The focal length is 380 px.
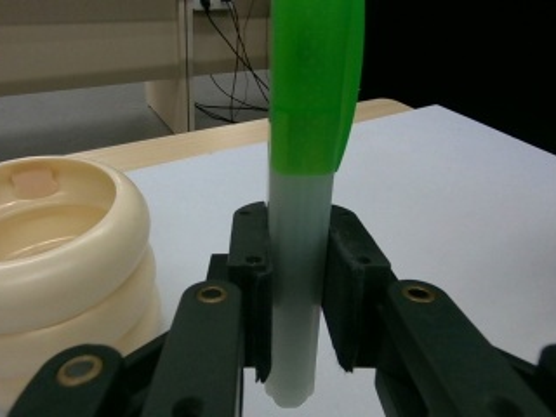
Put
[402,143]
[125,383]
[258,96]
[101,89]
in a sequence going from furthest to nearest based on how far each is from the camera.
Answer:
[101,89] → [258,96] → [402,143] → [125,383]

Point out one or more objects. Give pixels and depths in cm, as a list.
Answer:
- cream ribbed cup [23, 261]: 13.2 cm
- marker [301, 261]: 8.8 cm

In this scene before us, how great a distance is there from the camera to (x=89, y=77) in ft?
4.86

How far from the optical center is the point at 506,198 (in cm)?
41.0

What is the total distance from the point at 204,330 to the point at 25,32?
1653mm

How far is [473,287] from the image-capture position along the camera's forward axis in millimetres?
294

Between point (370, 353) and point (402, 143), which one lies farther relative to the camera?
point (402, 143)

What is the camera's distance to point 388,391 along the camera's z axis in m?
0.07

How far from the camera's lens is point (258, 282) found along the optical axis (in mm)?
75

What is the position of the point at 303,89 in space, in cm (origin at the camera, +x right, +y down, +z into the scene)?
(0.4, -2.1, 6.7)

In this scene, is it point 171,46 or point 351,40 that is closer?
point 351,40

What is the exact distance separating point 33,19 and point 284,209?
1.63 m

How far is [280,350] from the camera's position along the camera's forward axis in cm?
9.8

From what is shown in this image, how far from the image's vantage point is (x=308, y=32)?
0.06 metres

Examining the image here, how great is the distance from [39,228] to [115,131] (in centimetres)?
200.7

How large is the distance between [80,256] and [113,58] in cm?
160.0

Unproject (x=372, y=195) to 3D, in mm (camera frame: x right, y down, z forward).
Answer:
(95, -13, 386)

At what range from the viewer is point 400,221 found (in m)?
0.35
